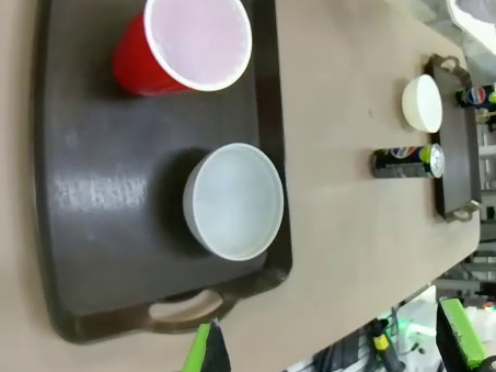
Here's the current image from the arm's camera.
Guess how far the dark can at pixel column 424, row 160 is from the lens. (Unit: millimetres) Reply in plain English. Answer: The dark can at pixel column 424, row 160 appears at a camera distance of 600 millimetres.
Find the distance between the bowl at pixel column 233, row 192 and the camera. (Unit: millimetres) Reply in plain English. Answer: The bowl at pixel column 233, row 192 sits 426 millimetres from the camera.
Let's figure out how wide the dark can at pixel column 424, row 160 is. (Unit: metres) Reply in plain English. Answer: Edge to edge, the dark can at pixel column 424, row 160 spans 0.048 metres.
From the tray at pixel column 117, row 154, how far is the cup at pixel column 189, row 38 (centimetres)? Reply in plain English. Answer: The tray at pixel column 117, row 154 and the cup at pixel column 189, row 38 sit about 12.8 centimetres from each other.
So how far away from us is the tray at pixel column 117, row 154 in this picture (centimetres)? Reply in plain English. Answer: From where the picture was taken, the tray at pixel column 117, row 154 is about 34.9 centimetres away.
